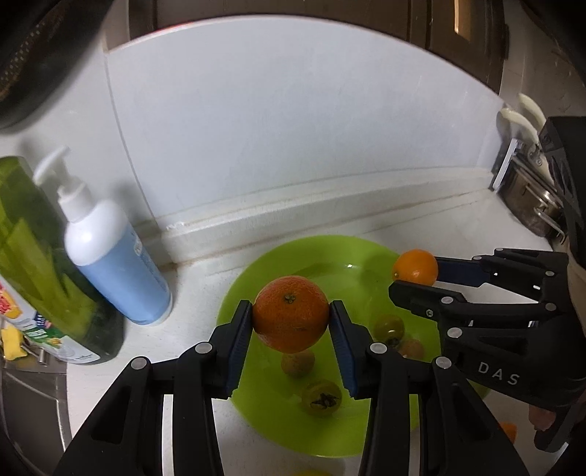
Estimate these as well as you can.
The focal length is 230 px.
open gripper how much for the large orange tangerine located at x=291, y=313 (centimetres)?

Just about 3.9 cm.

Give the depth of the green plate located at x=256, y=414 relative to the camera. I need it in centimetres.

I'd estimate 13.2 cm.

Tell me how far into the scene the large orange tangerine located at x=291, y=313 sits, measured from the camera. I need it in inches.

It's 3.8 in away.

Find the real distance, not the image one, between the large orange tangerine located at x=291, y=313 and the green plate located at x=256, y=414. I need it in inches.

About 4.1 in, straight-line.

